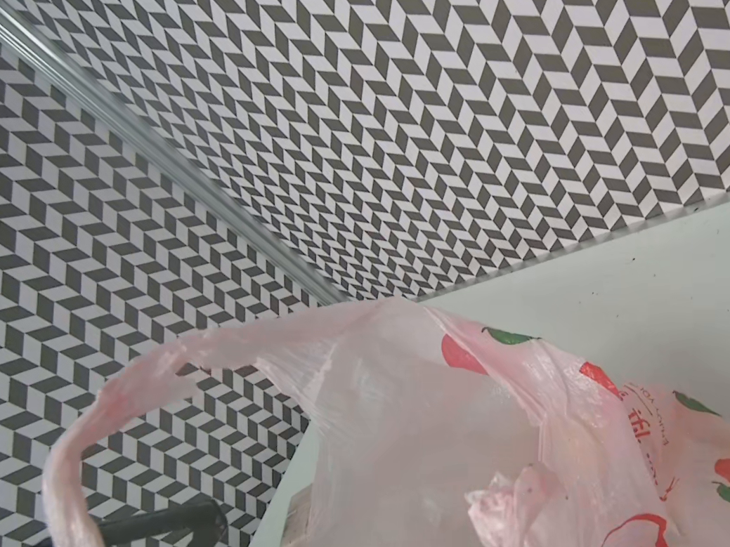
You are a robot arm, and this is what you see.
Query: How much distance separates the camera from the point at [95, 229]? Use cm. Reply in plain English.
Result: Relative to the camera, the point at [95, 229] sits at a depth of 82.2 cm.
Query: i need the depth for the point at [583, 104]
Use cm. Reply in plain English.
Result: Along the camera's viewing axis, the point at [583, 104] is 46.6 cm out.
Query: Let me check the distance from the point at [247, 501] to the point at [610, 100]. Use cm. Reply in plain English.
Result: The vector from the point at [247, 501] to the point at [610, 100] has a length of 79.8 cm.
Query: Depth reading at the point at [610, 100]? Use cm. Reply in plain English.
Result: Relative to the camera, the point at [610, 100] sits at a depth of 45.0 cm.
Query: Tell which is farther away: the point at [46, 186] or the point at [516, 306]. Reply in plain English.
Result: Of the two, the point at [46, 186] and the point at [516, 306], the farther is the point at [46, 186].
